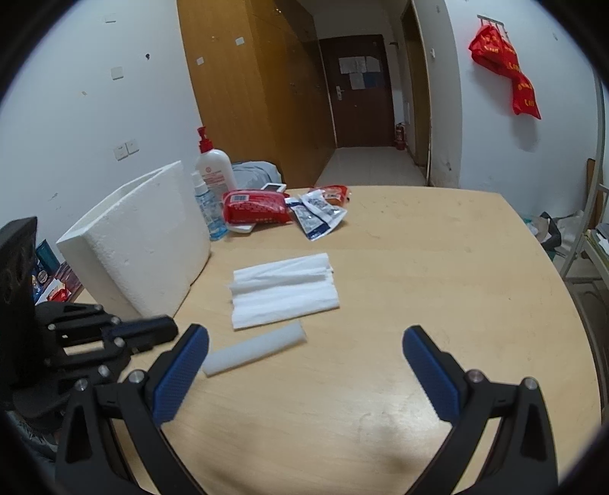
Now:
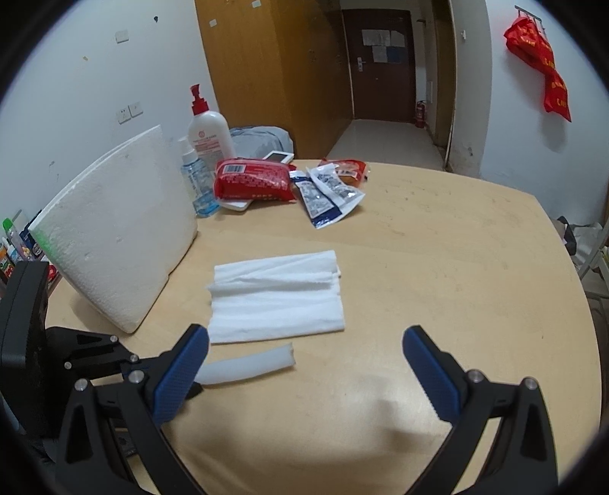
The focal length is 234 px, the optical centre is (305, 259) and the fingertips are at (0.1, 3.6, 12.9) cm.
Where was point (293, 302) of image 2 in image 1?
[297, 292]
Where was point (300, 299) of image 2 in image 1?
[302, 289]
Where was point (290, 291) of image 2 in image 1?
[294, 284]
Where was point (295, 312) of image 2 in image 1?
[300, 298]
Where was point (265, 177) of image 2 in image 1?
[265, 203]
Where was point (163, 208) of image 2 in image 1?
[185, 228]
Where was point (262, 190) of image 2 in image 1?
[264, 214]
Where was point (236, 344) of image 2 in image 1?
[255, 327]
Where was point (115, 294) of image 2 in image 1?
[148, 296]
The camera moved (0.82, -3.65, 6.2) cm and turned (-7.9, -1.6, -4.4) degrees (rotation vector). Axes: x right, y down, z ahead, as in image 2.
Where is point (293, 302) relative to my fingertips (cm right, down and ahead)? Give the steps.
In image 1: (297, 292)
Lens distortion: small
With the camera's turn undone = (297, 292) rotated by (7.9, 1.6, 4.4) degrees = (302, 259)
Shift in y = 259 - 302 = -43 px
Pixels from centre = 259 - 259 = 0 px
Depth = (focal length · move down - pixels from centre · move ahead) / shift = (234 · (-3.65) - 0 · 6.2) / (-43) = (-854.1 - 0) / (-43) = -854.1 / (-43) = 19.9 cm
Right of the camera = (x - centre x) · depth / focal length = (293 - 305) · 19.9 / 234 = -1.0 cm
Down from the camera = (y - centre y) · depth / focal length = (302 - 259) · 19.9 / 234 = 3.7 cm
Offset = (right, down, depth) - fingertips = (-1.0, 3.7, 19.9) - (0.1, 3.6, 12.9) = (-1.1, 0.1, 7.0) cm
Would closing now pinch that exact spot? no
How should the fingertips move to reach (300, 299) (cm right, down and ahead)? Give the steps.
In image 1: (302, 289)
Lens distortion: small
With the camera's turn undone = (302, 289) rotated by (7.9, 1.6, 4.4) degrees = (307, 257)
Shift in y = 257 - 299 = -42 px
Pixels from centre = 257 - 259 = -2 px
Depth = (focal length · move down - pixels from centre · move ahead) / shift = (234 · (-3.65) - (-2) · 6.2) / (-42) = (-854.1 - (-12.4)) / (-42) = -841.7 / (-42) = 20.0 cm
Right of the camera = (x - centre x) · depth / focal length = (300 - 305) · 20.0 / 234 = -0.4 cm
Down from the camera = (y - centre y) · depth / focal length = (299 - 259) · 20.0 / 234 = 3.4 cm
Offset = (right, down, depth) - fingertips = (-0.4, 3.4, 20.0) - (0.1, 3.6, 12.9) = (-0.5, -0.2, 7.1) cm
Would closing now pinch that exact spot? no
